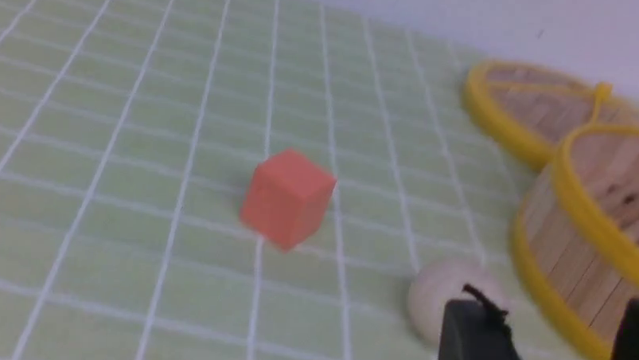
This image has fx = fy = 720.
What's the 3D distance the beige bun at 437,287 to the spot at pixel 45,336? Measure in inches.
The spot at pixel 45,336 lies at a distance from the beige bun at 437,287 of about 8.0 inches.
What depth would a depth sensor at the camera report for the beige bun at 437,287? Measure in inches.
In camera coordinates, the beige bun at 437,287 has a depth of 15.6 inches.
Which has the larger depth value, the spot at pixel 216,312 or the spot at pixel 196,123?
Of the spot at pixel 216,312 and the spot at pixel 196,123, the one with the larger depth is the spot at pixel 196,123.
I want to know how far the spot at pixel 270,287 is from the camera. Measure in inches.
The scene depth at the spot at pixel 270,287 is 15.9 inches.
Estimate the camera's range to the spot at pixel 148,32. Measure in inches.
In this image, the depth of the spot at pixel 148,32 is roughly 25.4 inches.
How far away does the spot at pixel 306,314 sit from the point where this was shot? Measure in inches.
The photo places the spot at pixel 306,314 at a depth of 15.6 inches.
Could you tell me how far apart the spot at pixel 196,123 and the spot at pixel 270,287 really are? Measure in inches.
The direct distance between the spot at pixel 196,123 and the spot at pixel 270,287 works out to 7.0 inches.
